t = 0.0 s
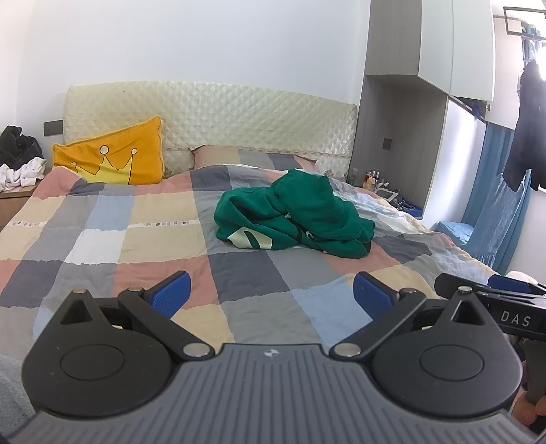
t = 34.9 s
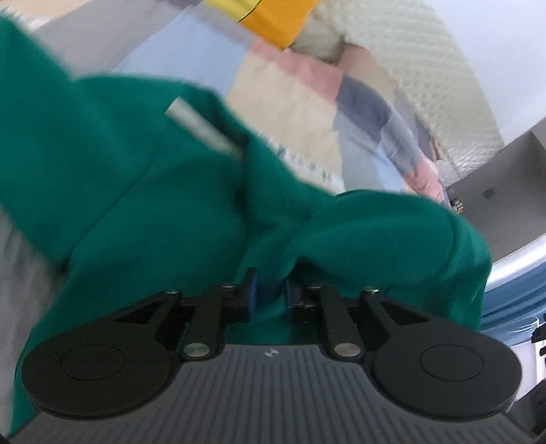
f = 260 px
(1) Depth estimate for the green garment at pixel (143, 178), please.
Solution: About 15.8 cm.
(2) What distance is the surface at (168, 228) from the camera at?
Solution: I'd say 15.9 cm.
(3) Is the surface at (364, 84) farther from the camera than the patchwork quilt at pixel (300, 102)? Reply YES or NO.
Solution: YES
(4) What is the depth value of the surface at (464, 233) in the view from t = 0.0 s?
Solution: 153.7 cm or so.
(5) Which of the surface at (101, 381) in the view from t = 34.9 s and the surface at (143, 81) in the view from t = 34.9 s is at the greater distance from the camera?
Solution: That would be the surface at (143, 81) in the view from t = 34.9 s.
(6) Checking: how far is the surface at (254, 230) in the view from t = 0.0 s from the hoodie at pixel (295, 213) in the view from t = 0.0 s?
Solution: Roughly 14.9 cm in a straight line.
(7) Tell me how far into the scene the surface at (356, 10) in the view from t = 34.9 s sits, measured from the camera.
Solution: Approximately 64.4 cm.
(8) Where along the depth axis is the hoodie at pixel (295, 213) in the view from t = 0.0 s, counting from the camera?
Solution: I'd say 80.8 cm.
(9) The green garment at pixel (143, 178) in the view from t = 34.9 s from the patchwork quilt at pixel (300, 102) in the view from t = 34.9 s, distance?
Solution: I'd say 41.2 cm.
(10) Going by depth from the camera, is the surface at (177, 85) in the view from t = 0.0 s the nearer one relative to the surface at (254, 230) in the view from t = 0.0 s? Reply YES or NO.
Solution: NO
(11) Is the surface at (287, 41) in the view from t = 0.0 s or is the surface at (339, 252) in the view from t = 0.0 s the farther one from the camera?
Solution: The surface at (287, 41) in the view from t = 0.0 s.
